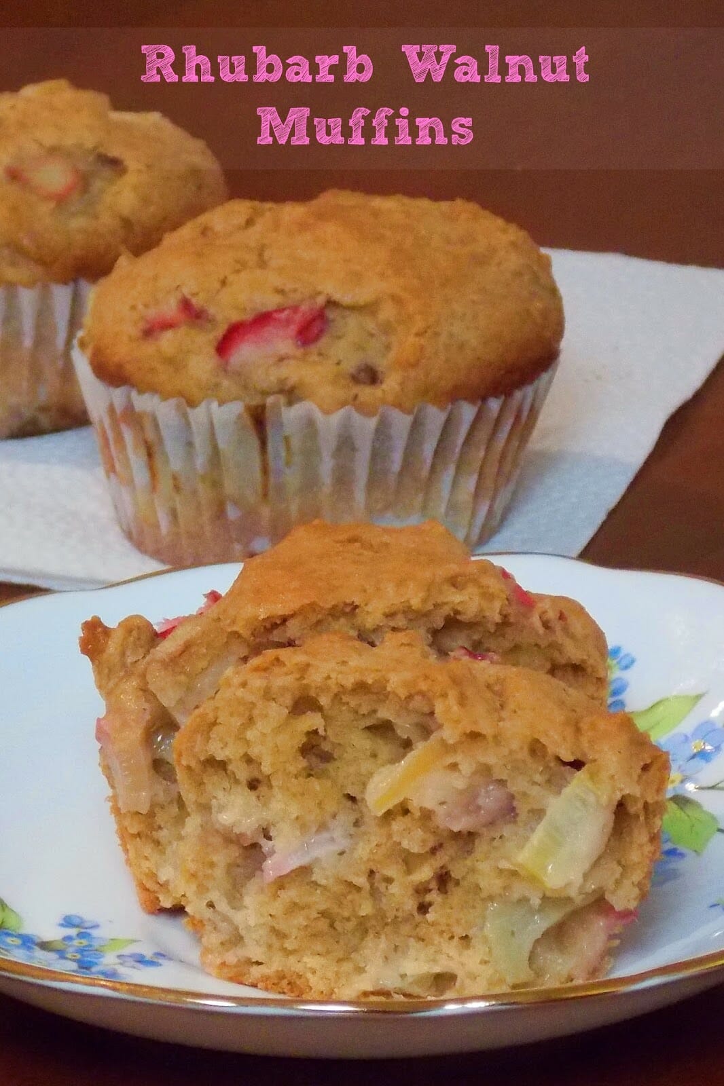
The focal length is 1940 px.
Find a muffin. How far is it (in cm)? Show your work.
Location: (289, 617)
Opposite edges: (98, 734), (572, 600)
Apparent span = √((572 − 98)² + (734 − 600)²) = 493 px
Physical span ≈ 6.1 cm
Distance = focal length × physical span ÷ apparent span = 1940 × 6.1 ÷ 493 = 24.0 cm
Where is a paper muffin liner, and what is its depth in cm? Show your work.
Location: (299, 465)
Opposite edges: (106, 472), (517, 461)
Apparent span = √((517 − 106)² + (472 − 461)²) = 411 px
Physical span ≈ 7.3 cm
Distance = focal length × physical span ÷ apparent span = 1940 × 7.3 ÷ 411 = 34.5 cm
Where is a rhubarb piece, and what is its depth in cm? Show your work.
Location: (570, 834)
Opposite edges: (541, 883), (598, 781)
Apparent span = √((598 − 541)² + (883 − 781)²) = 117 px
Physical span ≈ 1.3 cm
Distance = focal length × physical span ÷ apparent span = 1940 × 1.3 ÷ 117 = 21.6 cm
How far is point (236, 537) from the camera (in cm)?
35.1
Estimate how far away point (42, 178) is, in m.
0.377
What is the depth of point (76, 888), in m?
0.239
